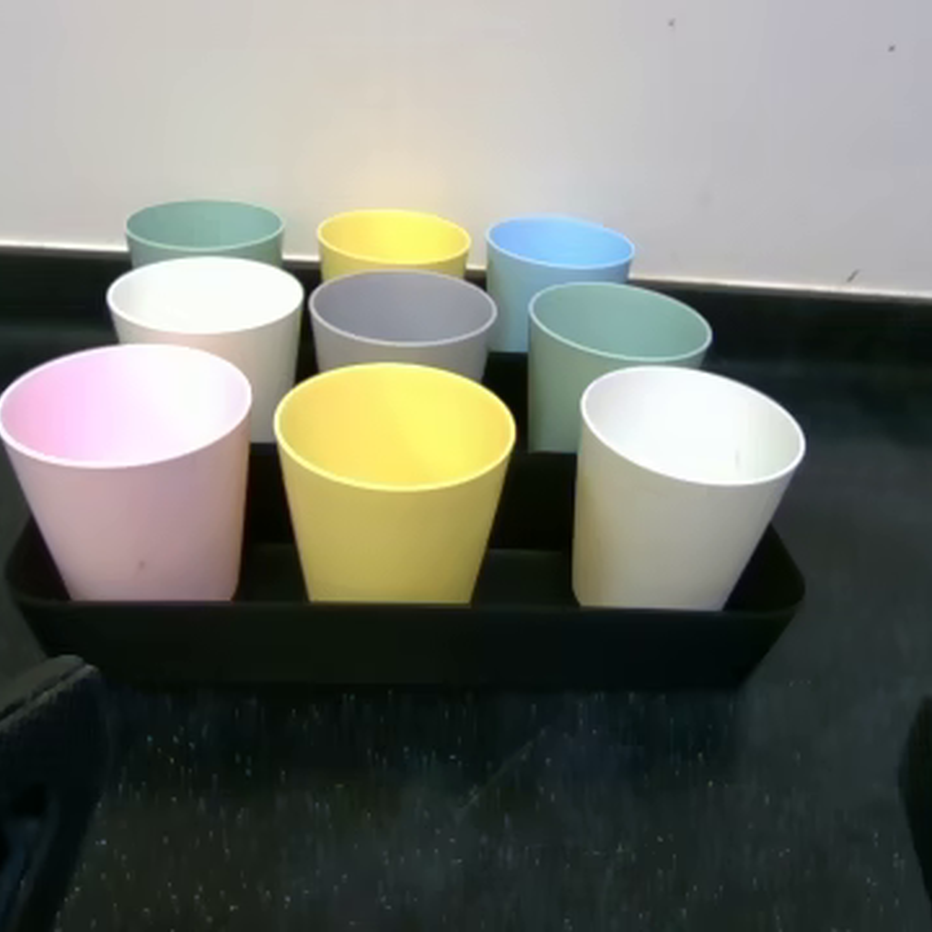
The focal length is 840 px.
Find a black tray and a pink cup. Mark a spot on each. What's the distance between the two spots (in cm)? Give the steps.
Black tray: at (402, 638), depth ≈ 26.5 cm
Pink cup: at (128, 467), depth ≈ 22.8 cm
Offset across the image ≈ 9.0 cm
Depth offset = 26.5 - 22.8 = 3.7 cm
Total distance = sqrt(offset across the image^2 + depth offset^2) = sqrt(9.0^2 + 3.7^2) = 9.7 cm
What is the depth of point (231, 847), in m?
0.230
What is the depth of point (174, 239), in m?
0.399
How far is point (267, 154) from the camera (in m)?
0.437
